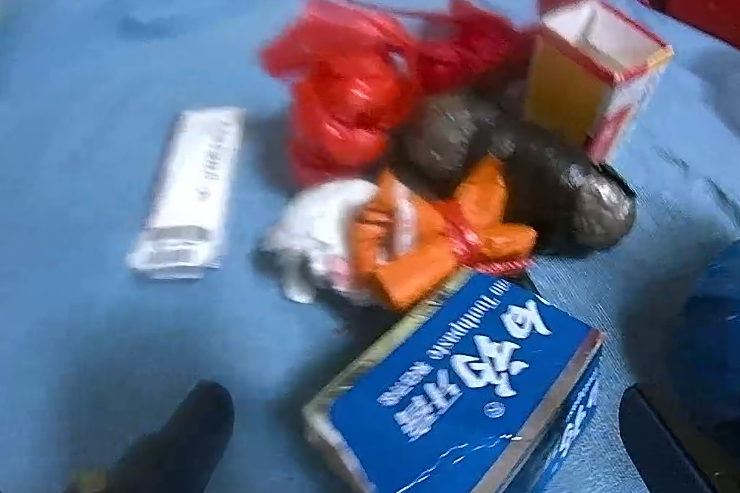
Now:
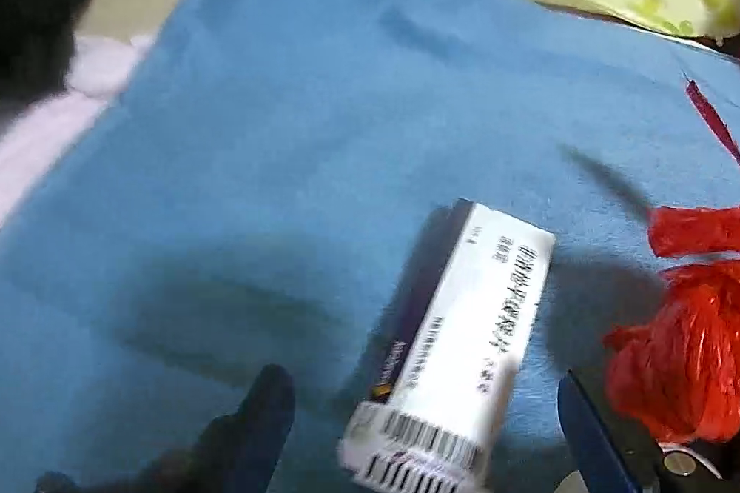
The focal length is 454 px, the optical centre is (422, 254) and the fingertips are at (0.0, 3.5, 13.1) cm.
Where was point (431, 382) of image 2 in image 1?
[171, 209]
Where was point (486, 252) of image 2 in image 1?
[195, 133]
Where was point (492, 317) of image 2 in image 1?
[203, 164]
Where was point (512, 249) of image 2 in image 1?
[214, 125]
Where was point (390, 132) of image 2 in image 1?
[137, 102]
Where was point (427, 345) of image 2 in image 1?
[166, 194]
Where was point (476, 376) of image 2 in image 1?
[197, 196]
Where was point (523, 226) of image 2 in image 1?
[222, 110]
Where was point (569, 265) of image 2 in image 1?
[266, 121]
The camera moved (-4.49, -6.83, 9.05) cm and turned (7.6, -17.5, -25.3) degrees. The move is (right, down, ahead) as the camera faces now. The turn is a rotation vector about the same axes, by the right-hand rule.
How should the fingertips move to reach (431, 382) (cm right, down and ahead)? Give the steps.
Match in image 1: (171, 209)
Lens distortion: too large to triangulate
Depth ≈ 13.3 cm
Right of the camera = (x - centre x) * depth / focal length = (431 - 422) * 13.3 / 454 = 0.3 cm
Down from the camera = (y - centre y) * depth / focal length = (382 - 254) * 13.3 / 454 = 3.7 cm
Offset = (right, down, depth) - fingertips = (0.3, 3.7, 13.3) - (0.0, 3.5, 13.1) = (0.3, 0.2, 0.2) cm
Would closing now pinch that exact spot? yes
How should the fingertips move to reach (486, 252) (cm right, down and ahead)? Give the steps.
Match in image 1: (195, 133)
Lens distortion: too large to triangulate
Depth ≈ 17.2 cm
Right of the camera = (x - centre x) * depth / focal length = (486 - 422) * 17.2 / 454 = 2.4 cm
Down from the camera = (y - centre y) * depth / focal length = (252 - 254) * 17.2 / 454 = -0.1 cm
Offset = (right, down, depth) - fingertips = (2.4, -0.1, 17.2) - (0.0, 3.5, 13.1) = (2.4, -3.6, 4.1) cm
Would closing now pinch that exact spot? no
